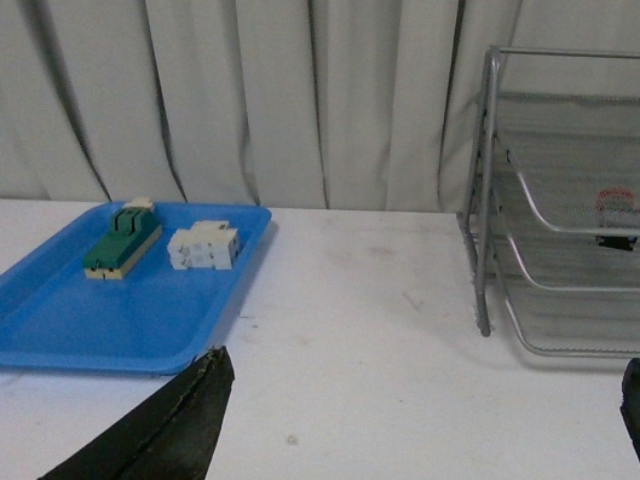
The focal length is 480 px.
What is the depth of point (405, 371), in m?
0.464
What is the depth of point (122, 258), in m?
0.589
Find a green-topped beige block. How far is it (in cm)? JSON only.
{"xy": [119, 241], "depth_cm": 61.3}
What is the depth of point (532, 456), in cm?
38.5
